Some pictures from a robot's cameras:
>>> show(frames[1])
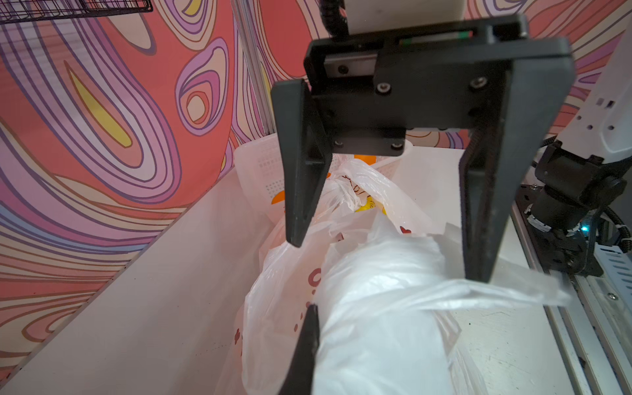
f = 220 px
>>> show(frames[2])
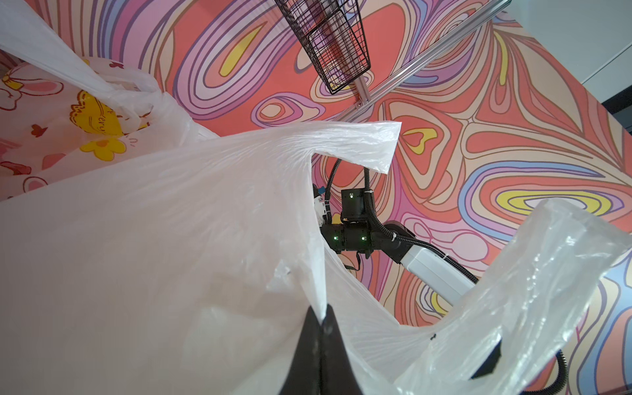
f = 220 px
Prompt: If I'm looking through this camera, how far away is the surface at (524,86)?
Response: 668 mm

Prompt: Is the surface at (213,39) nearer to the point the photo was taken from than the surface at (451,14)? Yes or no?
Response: Yes

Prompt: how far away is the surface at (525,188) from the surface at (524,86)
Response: 295 mm

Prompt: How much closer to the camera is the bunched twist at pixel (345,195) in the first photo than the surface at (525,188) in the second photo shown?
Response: 335 mm

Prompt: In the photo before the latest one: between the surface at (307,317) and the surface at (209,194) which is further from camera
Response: The surface at (209,194)

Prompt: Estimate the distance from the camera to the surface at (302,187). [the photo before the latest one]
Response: 119 mm

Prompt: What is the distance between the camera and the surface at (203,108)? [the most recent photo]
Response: 567 mm

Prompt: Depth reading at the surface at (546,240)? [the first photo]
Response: 374 mm

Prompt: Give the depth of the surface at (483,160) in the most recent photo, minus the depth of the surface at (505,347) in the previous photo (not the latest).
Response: 405 mm

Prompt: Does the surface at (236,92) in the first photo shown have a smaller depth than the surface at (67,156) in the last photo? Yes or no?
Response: No

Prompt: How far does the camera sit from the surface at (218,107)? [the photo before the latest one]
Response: 660 mm

